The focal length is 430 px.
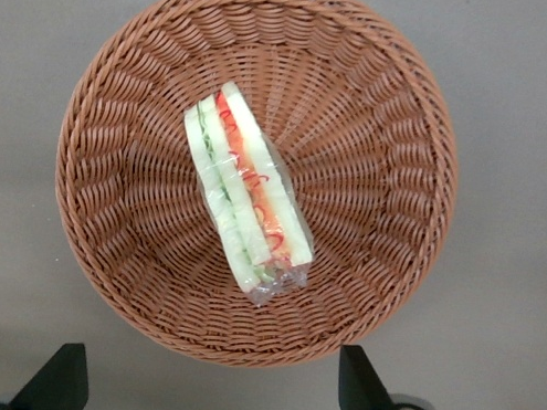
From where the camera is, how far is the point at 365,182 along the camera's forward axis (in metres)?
0.355

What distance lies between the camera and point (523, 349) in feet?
1.408

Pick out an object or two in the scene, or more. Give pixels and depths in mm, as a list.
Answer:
- basket [114, 154]: 335 mm
- wrapped sandwich [246, 202]: 266 mm

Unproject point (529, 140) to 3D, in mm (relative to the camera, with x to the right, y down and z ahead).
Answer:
(215, -54, 373)

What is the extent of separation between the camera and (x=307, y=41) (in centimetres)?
31.8

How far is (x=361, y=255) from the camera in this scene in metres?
0.370

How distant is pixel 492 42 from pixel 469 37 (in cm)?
1.9

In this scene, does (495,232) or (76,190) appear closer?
(76,190)

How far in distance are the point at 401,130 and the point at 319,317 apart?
16.5cm

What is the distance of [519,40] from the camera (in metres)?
0.350

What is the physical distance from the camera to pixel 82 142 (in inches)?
11.81

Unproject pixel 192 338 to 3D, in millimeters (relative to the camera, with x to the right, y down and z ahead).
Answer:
(-67, 111, 350)

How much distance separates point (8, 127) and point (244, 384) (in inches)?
12.60

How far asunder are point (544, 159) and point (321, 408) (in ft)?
1.022

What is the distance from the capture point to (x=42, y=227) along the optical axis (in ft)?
1.207

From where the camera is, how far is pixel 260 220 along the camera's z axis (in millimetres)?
259

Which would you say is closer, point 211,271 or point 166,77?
point 166,77

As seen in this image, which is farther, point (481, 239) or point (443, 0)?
point (481, 239)
